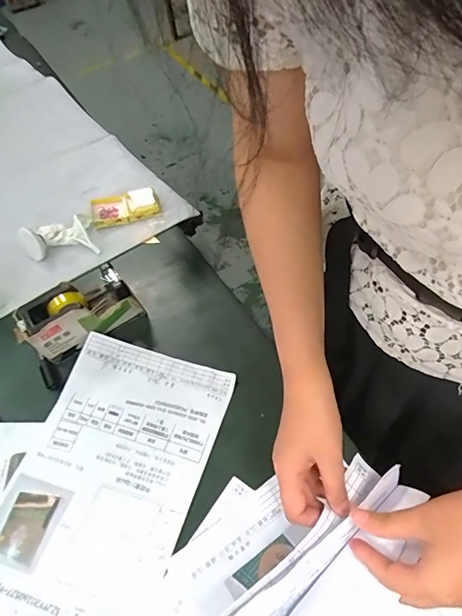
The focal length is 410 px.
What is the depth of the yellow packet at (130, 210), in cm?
68.2
